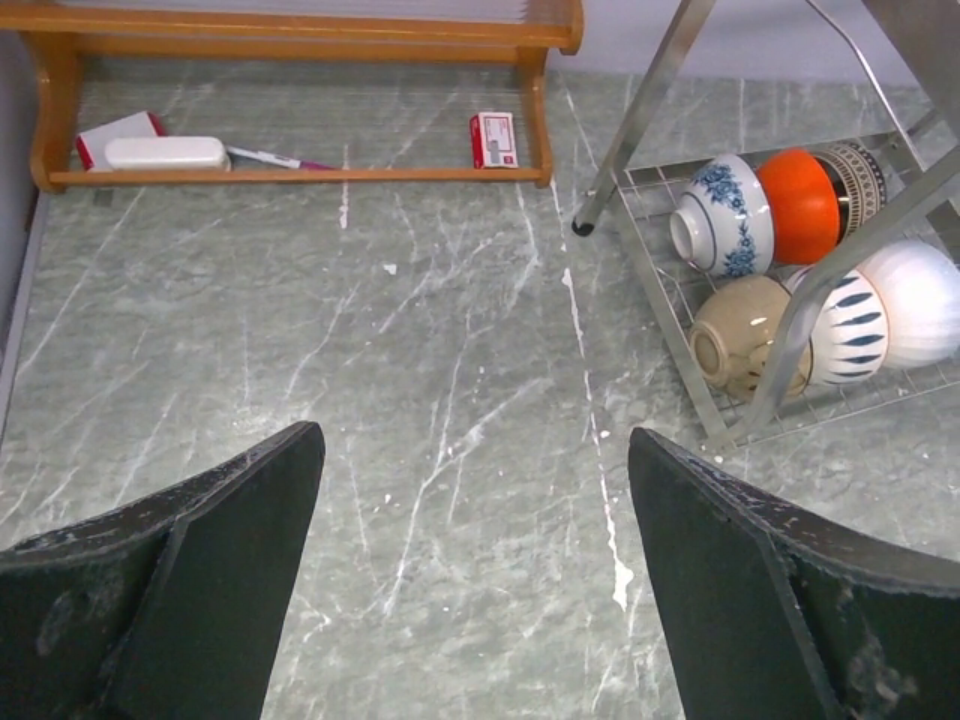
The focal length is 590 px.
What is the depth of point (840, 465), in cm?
56.7
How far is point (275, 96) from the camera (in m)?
0.633
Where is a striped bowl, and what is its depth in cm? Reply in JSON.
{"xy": [851, 333], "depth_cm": 46.6}
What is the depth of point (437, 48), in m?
0.664
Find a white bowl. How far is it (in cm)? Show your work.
Position in the image: (722, 221)
Edges: (669, 224), (769, 210)
Size in the image = √((769 - 669)² + (224 - 210)²) = 101 px
Real size ≈ 8.9 cm
Distance from the camera = focal length · real size / size in the image = 590 · 8.9 / 101 = 52.0 cm
